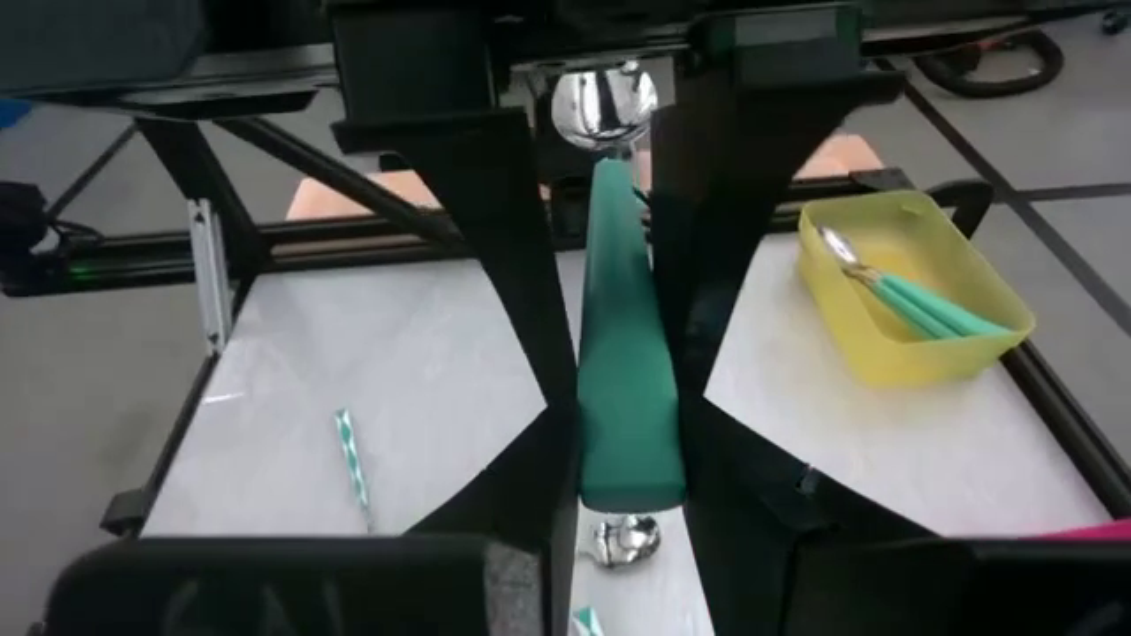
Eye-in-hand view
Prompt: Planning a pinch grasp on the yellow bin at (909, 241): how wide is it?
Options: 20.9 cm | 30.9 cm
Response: 20.9 cm

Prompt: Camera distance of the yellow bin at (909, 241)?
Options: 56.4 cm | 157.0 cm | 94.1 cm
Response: 56.4 cm

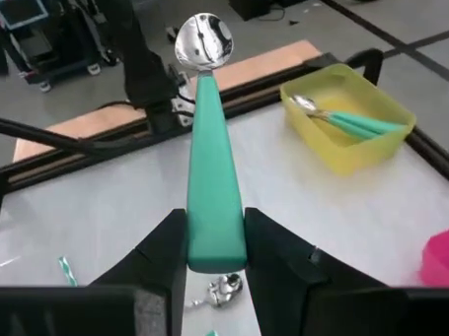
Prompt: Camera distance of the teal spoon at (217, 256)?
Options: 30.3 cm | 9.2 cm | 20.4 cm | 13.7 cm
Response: 9.2 cm

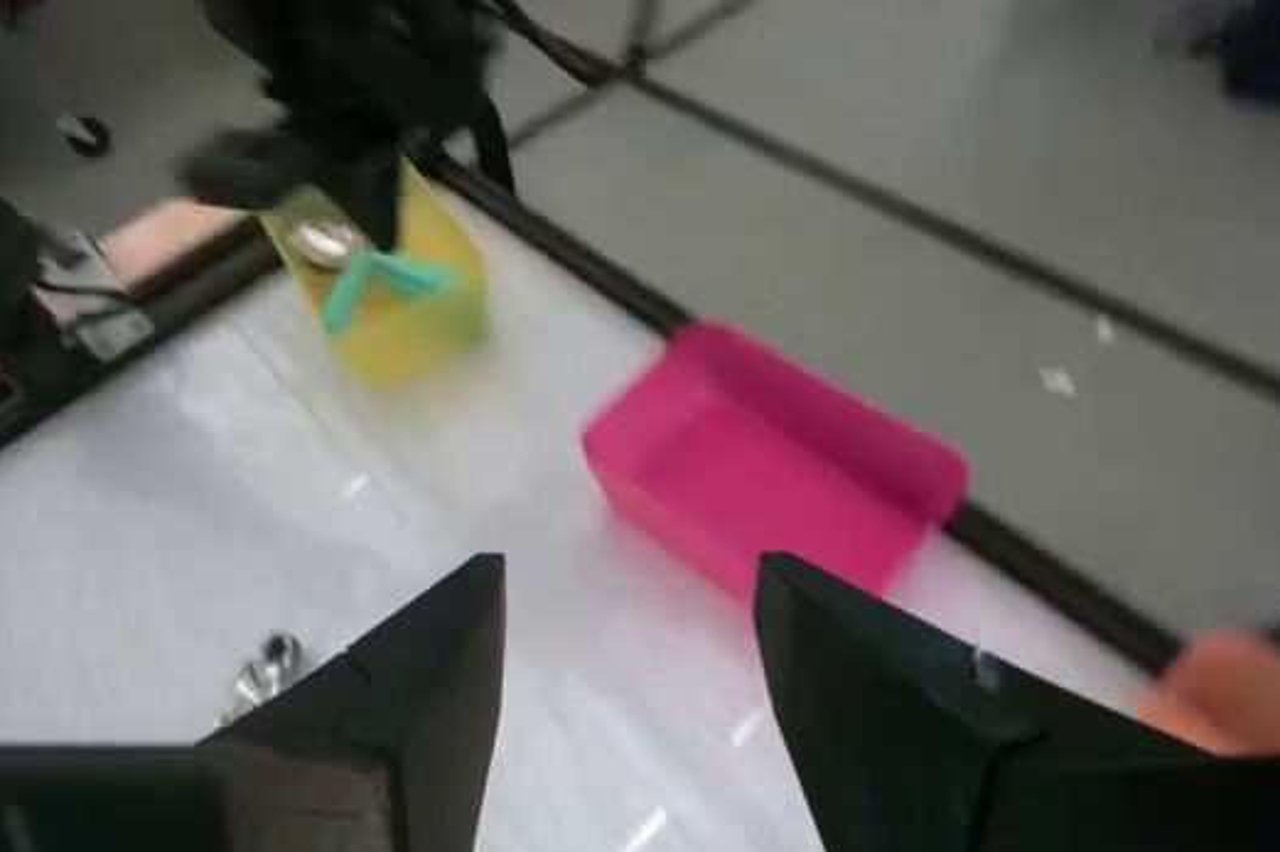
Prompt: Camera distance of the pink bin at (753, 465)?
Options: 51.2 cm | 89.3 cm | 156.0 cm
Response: 51.2 cm

